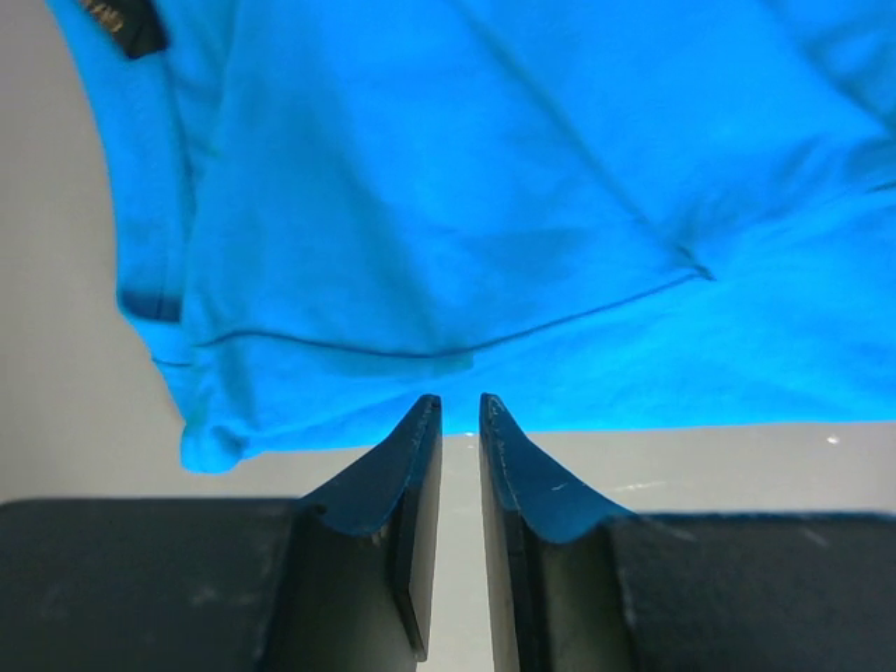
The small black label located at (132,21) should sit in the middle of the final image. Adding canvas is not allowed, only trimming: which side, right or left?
Right.

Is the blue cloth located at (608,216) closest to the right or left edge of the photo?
Right.

